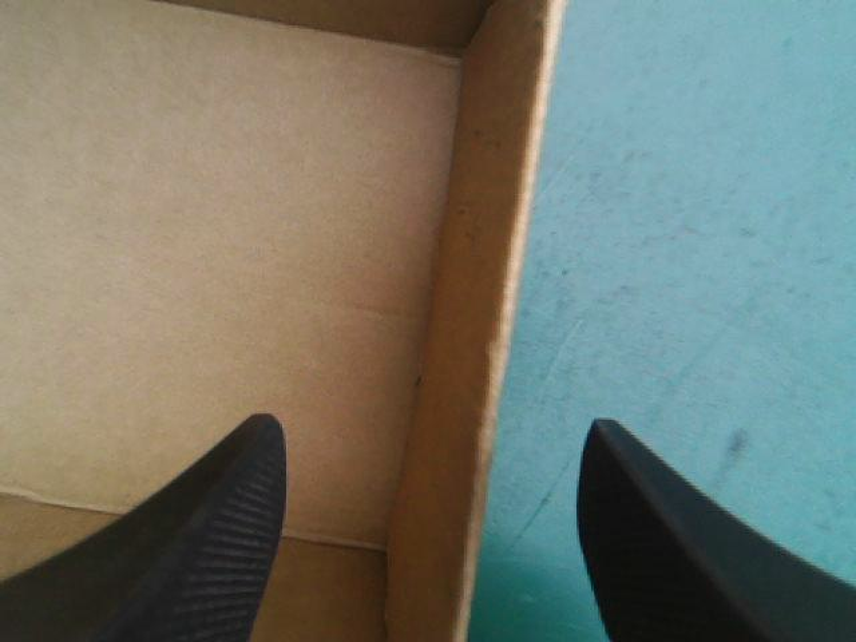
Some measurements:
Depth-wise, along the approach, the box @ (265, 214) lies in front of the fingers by 12.1 cm.
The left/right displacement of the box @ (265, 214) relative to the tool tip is 5.8 cm to the left.
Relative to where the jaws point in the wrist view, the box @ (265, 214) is 1.6 cm up.
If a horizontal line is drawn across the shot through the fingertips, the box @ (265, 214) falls above it.
